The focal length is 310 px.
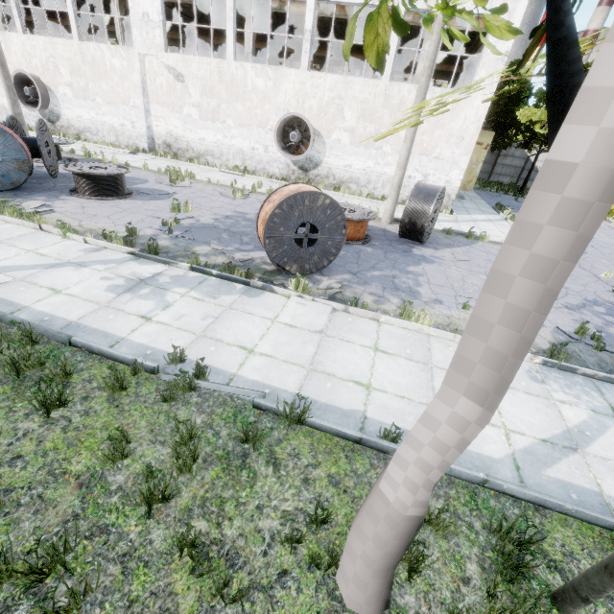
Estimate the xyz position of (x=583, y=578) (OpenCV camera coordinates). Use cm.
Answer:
(230, 226, 255)

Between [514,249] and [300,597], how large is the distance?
3181 millimetres

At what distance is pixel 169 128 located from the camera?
18703 mm

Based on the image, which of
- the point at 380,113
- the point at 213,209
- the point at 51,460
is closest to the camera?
the point at 51,460

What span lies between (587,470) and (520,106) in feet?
111

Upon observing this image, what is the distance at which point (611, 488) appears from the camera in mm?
3875

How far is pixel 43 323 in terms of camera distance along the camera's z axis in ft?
16.6

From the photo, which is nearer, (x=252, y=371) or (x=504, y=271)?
(x=504, y=271)

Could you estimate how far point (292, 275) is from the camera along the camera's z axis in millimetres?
7785

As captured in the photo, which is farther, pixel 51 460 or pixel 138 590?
pixel 51 460

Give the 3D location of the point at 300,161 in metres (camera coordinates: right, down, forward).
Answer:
(-0.36, -8.28, 17.48)

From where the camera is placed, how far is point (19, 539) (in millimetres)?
2680

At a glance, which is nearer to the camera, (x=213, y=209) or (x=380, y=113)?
(x=213, y=209)

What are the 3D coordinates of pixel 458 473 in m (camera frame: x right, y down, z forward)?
(1.81, 1.99, 3.67)

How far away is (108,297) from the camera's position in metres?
5.89

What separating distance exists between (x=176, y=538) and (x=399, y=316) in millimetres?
5508

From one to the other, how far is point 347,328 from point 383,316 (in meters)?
0.88

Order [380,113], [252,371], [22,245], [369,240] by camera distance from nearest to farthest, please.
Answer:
[252,371] < [22,245] < [369,240] < [380,113]

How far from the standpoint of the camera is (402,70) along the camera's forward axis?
28547 mm

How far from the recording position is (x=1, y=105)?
69.8 ft

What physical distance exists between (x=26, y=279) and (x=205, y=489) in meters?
5.84

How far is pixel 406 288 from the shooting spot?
806 cm

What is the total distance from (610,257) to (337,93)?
14.8 m
